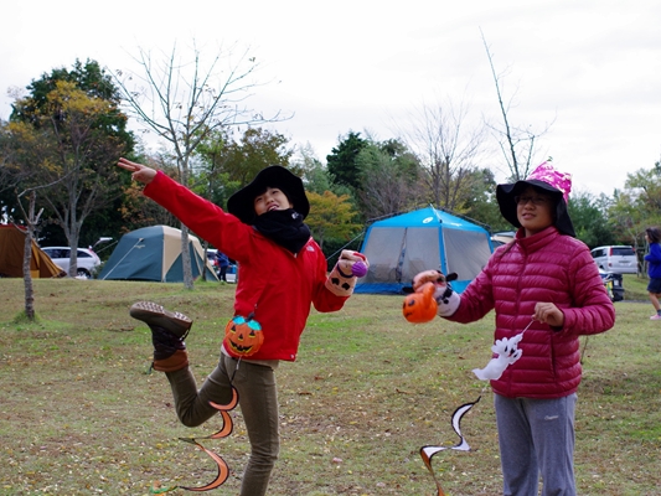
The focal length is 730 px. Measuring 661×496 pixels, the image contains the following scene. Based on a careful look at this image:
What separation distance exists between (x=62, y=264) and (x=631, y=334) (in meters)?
22.1

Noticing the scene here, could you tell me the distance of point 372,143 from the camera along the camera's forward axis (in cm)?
3996

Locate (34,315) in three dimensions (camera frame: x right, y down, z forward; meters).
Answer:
(-4.44, 1.01, 11.03)

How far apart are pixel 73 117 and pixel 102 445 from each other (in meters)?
21.9

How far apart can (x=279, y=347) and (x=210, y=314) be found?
9.30 meters

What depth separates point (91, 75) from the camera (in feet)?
104

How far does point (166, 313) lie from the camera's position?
12.6 feet

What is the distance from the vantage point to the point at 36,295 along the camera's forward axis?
15830 mm

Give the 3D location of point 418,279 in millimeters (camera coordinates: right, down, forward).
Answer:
(410, 147, 3389)

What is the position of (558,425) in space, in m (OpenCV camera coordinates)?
(0.94, 0.73, 2.98)

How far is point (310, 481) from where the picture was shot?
461 centimetres

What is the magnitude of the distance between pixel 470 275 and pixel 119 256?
36.8ft

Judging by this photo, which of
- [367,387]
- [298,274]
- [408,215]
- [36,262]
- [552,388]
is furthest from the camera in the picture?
[36,262]

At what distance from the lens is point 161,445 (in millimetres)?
5318

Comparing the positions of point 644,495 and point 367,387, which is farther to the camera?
point 367,387

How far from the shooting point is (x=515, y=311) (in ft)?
10.3

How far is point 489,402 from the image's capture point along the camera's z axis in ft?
21.8

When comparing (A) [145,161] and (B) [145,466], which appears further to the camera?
(A) [145,161]

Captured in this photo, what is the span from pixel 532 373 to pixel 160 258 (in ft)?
66.5

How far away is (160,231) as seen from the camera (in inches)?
895

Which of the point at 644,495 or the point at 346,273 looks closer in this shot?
the point at 346,273

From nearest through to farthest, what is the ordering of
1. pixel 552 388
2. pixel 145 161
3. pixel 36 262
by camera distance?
pixel 552 388, pixel 36 262, pixel 145 161

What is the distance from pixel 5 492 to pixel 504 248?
3.14 m
